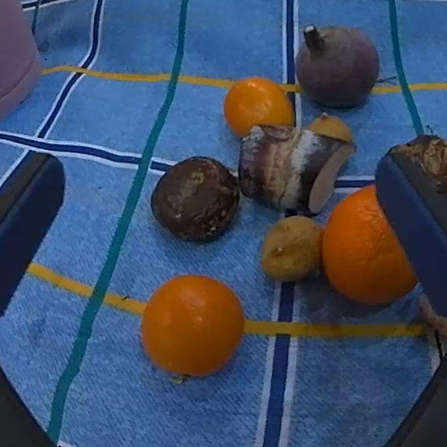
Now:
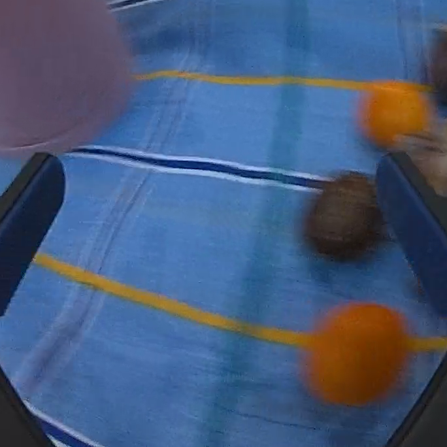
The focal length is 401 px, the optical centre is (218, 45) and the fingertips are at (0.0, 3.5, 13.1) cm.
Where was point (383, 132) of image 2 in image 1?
[241, 125]
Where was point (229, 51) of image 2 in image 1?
[120, 50]
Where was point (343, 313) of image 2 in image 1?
[175, 285]
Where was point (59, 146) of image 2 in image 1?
out of view
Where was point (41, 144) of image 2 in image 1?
out of view
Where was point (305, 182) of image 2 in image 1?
[167, 168]
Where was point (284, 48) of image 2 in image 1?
[171, 49]
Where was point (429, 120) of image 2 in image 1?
[297, 117]
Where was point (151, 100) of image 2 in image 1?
[48, 91]
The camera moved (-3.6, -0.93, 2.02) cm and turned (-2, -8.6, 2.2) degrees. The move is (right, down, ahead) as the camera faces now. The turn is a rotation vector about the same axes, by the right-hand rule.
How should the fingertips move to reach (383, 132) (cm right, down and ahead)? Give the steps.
In image 1: (241, 125)
Lens distortion: too large to triangulate
Depth ≈ 18.0 cm
Right of the camera ≈ 8.0 cm
Down from the camera ≈ 4.3 cm
Offset = (right, down, depth) - fingertips = (8.0, 4.3, 18.0) - (0.0, 3.5, 13.1) = (8.0, 0.8, 4.9) cm
Is that point where the fingertips would close? no
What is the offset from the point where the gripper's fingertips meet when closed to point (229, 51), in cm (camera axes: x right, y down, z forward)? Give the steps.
In image 1: (120, 50)
Lens distortion: small
Corrected for the turn = (120, 50) rotated by (2, 8.6, -2.2) degrees = (182, 39)
Shift in x = 182 - 229 = -47 px
Pixels from centre = 182 - 218 = -36 px
Depth = (focal length × move right - pixels from centre × move ahead) / shift = (401 × (-3.6) - (-36) × 2.02) / (-47) = (-1443.6 - (-72.72)) / (-47) = -1370.88 / (-47) = 29.2 cm
Right of the camera = (x - centre x) × depth / focal length = (229 - 218) × 29.2 / 401 = 0.8 cm
Down from the camera = (y - centre y) × depth / focal length = (51 - 45) × 29.2 / 401 = 0.4 cm
Offset = (right, down, depth) - fingertips = (0.8, 0.4, 29.2) - (0.0, 3.5, 13.1) = (0.8, -3.1, 16.1) cm
Is that point where the fingertips would close? no
